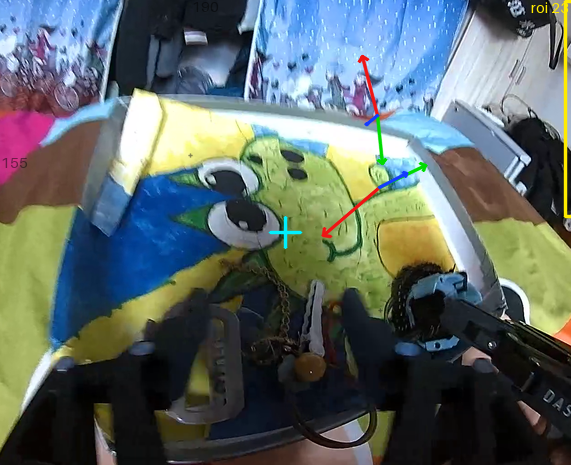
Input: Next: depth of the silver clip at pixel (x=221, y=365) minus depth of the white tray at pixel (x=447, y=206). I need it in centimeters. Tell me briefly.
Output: -16.8 centimetres.
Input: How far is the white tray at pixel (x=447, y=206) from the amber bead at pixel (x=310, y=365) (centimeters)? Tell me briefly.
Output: About 25.6 centimetres.
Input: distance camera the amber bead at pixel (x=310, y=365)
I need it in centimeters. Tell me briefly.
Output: Roughly 14.5 centimetres from the viewpoint.
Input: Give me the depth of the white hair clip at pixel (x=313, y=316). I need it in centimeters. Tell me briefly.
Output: 17.7 centimetres.
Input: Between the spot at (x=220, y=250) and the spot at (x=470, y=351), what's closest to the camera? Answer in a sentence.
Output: The closer one is the spot at (x=220, y=250).
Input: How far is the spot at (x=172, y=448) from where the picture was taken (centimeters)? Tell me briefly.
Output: 9.7 centimetres from the camera.
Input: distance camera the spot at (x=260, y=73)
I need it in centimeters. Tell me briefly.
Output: 71.1 centimetres, roughly.
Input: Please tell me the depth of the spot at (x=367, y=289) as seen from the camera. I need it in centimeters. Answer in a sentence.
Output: I'd estimate 21.0 centimetres.
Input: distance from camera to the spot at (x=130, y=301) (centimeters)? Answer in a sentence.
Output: I'd estimate 14.3 centimetres.
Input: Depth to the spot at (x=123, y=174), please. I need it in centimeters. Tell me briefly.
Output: 17.8 centimetres or so.
